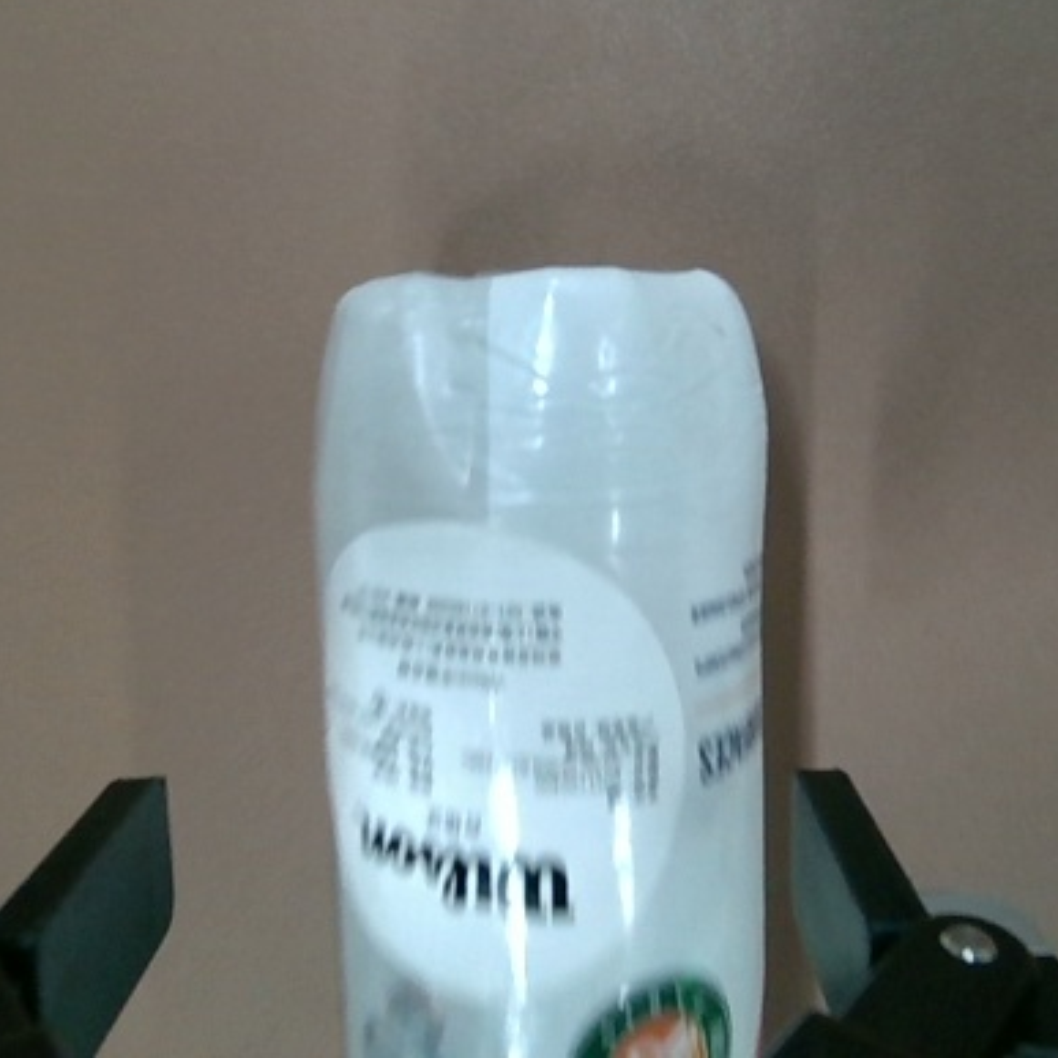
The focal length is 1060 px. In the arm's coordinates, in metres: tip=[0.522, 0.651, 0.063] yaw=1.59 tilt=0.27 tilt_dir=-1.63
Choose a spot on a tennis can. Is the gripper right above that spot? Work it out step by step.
Tennis can: at (545, 679)
Spot straight below the gripper: (480, 791)
Gap right in the image ≈ 0.011 m
Gap up in the image ≈ 0.021 m
Image right, in the arm's axes = (cos(yaw), sin(yaw)) = (cos(1.59), sin(1.59)) = (-0.019, 1.000)
Image up, in the arm's axes = (-sin(yaw), cos(yaw)) = (-1.000, -0.019)
Move = gap right × image right + gap up × image up = 0.011 × (-0.019, 1.000) + 0.021 × (-1.000, -0.019) = (-0.021, 0.011) m
Goal = tip + move = (0.522, 0.651) + (-0.021, 0.011) = (0.501, 0.662) m
Length of the move = √((-0.021)² + 0.011²) = 0.024 m
Lined up (within 0.02 m)? 0.024 ≥ 0.02, so no
